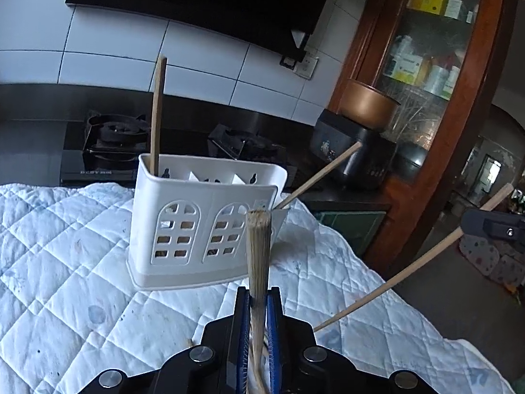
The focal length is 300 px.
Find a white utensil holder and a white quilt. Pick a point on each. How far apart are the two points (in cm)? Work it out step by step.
White utensil holder: at (188, 219), depth ≈ 29.5 cm
White quilt: at (26, 303), depth ≈ 23.0 cm
Difference across the image ≈ 19.5 cm
Depth difference = 29.5 − 23.0 = 6.5 cm
Total distance = √(difference across the image² + depth difference²) = √(19.5² + 6.5²) = 20.6 cm
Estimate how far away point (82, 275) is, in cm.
29.9
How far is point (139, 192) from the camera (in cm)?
28.2
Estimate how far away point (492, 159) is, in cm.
410.8
